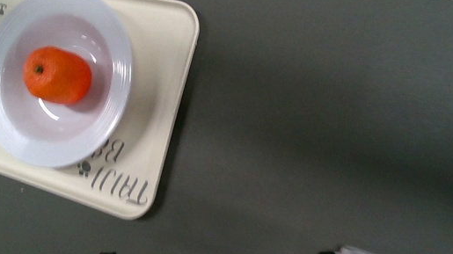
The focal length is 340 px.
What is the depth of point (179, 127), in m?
0.408
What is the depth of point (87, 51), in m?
0.442
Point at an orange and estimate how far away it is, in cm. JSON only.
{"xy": [57, 76], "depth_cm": 39.2}
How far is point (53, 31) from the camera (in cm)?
44.6
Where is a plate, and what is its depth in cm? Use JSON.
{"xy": [41, 133], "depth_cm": 45.2}
